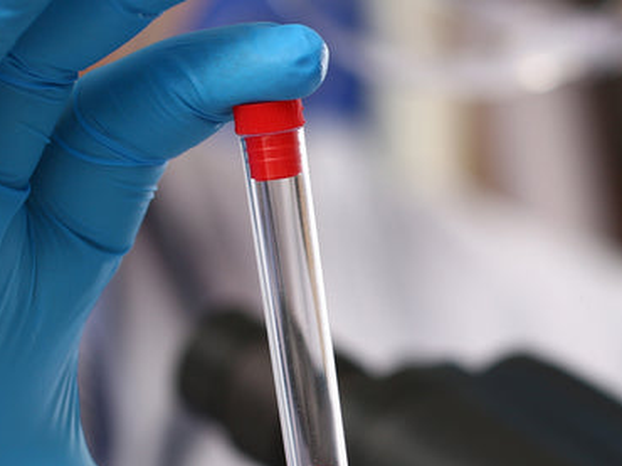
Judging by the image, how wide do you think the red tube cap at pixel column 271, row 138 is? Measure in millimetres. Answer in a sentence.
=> The true width of the red tube cap at pixel column 271, row 138 is 13 millimeters.
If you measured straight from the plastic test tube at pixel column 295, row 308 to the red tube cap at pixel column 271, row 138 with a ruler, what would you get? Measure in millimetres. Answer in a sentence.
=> The distance from the plastic test tube at pixel column 295, row 308 to the red tube cap at pixel column 271, row 138 is 33 millimeters.
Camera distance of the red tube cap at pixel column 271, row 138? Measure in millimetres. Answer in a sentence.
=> Along the camera's viewing axis, the red tube cap at pixel column 271, row 138 is 280 millimeters out.
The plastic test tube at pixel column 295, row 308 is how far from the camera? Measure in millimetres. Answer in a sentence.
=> The camera sees the plastic test tube at pixel column 295, row 308 at a depth of 292 millimeters.
